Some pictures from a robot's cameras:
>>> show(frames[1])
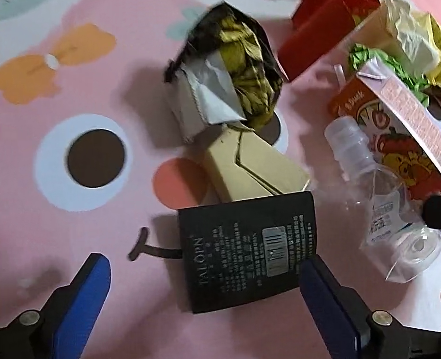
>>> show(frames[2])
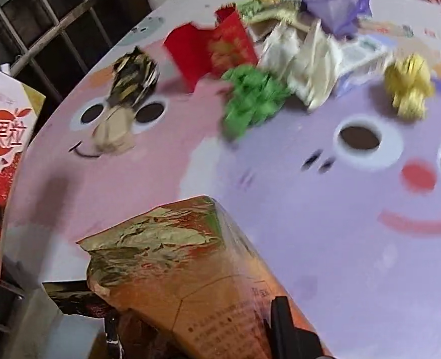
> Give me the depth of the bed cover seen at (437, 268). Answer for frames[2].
17.9 centimetres
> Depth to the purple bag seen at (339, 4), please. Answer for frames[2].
32.8 centimetres
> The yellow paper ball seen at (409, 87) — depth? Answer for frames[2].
25.4 centimetres
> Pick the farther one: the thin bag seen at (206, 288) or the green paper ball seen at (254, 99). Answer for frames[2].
the green paper ball
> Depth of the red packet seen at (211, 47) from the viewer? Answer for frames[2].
33.2 centimetres
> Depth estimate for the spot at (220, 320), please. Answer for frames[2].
8.9 centimetres
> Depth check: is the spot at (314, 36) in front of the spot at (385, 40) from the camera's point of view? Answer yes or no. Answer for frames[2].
yes
